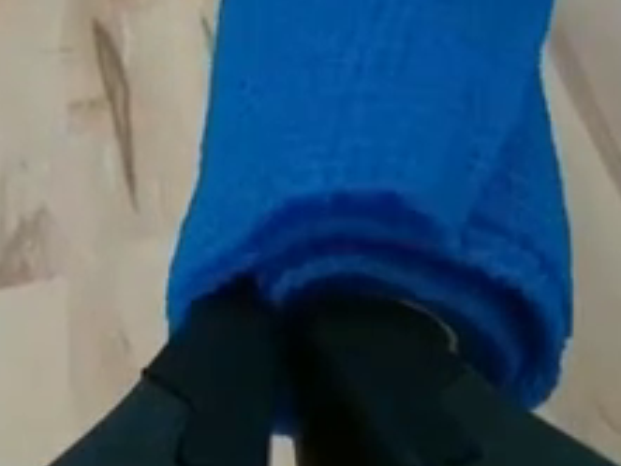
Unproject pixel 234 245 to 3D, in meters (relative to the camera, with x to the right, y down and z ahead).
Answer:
(-0.008, 0.001, 0.092)

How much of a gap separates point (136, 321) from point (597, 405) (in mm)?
135

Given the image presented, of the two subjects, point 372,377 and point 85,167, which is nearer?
point 372,377

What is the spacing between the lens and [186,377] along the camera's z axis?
0.238 feet

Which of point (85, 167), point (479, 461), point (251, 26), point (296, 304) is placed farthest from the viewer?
point (85, 167)

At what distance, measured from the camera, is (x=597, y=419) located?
25.9 cm

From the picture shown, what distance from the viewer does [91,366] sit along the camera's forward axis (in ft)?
0.918

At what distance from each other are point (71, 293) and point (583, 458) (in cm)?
25.0

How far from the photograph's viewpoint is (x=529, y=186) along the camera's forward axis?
0.102 meters

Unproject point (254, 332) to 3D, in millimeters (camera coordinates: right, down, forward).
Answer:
(-5, 9, 82)

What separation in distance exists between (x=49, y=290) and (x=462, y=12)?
8.69 inches

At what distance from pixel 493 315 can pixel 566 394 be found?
0.586 ft

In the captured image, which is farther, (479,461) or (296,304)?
(296,304)

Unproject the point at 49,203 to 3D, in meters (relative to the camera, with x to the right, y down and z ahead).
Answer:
(-0.094, -0.010, 0.317)

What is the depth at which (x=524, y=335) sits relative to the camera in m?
0.098

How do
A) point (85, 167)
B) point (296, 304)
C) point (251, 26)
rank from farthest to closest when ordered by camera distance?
point (85, 167)
point (251, 26)
point (296, 304)

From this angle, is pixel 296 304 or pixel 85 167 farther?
pixel 85 167

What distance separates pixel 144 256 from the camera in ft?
0.989

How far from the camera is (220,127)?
0.352ft

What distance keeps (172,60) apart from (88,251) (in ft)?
0.297

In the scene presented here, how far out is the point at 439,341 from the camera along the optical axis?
8.3 cm

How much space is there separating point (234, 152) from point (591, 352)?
193 mm

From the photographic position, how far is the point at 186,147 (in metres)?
0.326
